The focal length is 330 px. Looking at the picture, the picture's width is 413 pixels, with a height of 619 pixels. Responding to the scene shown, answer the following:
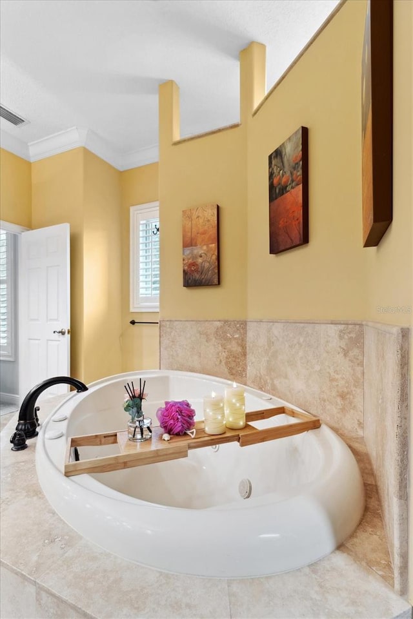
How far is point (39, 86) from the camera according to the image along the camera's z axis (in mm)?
2547

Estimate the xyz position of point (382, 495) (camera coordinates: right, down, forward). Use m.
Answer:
(0.44, 0.47, 0.82)

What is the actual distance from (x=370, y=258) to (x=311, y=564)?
90 centimetres

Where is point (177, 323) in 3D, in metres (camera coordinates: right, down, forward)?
(-0.21, 0.10, 2.37)

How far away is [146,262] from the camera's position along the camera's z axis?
11.6 ft

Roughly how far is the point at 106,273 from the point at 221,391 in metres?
2.11

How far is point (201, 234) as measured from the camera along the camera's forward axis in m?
2.24

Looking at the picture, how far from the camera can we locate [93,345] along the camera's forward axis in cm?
324

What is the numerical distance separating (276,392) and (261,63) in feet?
6.81

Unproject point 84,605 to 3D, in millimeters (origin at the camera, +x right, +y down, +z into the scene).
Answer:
(-207, 505, 557)

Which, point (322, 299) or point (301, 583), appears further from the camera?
point (322, 299)

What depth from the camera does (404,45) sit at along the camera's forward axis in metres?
0.66

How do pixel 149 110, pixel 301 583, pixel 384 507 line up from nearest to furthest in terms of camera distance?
pixel 301 583 < pixel 384 507 < pixel 149 110

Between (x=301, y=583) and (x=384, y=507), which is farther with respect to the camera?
(x=384, y=507)

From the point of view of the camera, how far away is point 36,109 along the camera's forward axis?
9.28 feet

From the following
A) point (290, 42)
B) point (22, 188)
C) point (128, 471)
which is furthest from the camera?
point (22, 188)

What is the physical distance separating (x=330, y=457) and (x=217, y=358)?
1274 mm

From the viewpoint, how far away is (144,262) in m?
3.54

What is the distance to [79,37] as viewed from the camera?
210 cm

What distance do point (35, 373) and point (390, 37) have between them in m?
3.53

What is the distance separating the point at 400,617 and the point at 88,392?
5.01ft

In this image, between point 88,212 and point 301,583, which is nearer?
point 301,583

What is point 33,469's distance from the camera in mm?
1013
